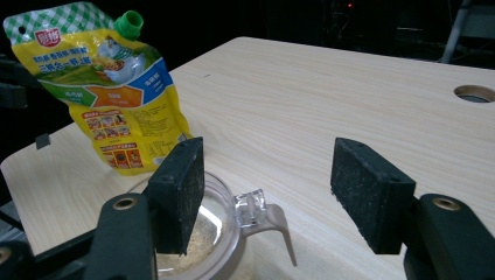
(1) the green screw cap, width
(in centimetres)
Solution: 2.5
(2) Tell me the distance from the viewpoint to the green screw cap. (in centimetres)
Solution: 22.7
